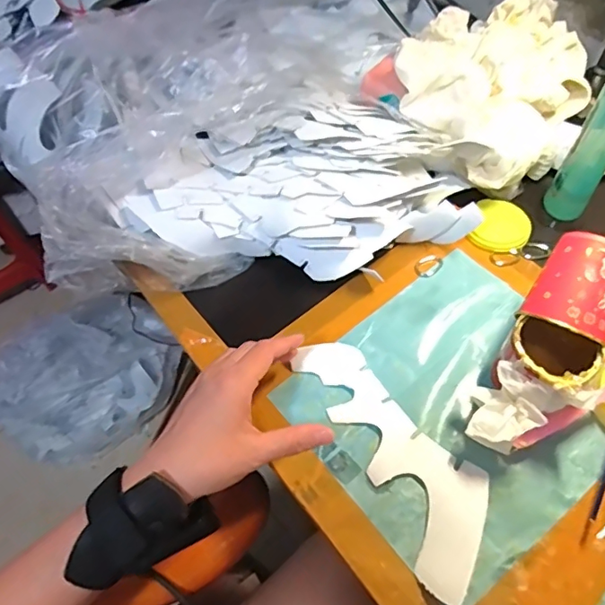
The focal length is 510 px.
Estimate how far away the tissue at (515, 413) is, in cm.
40.0
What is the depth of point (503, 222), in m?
0.532
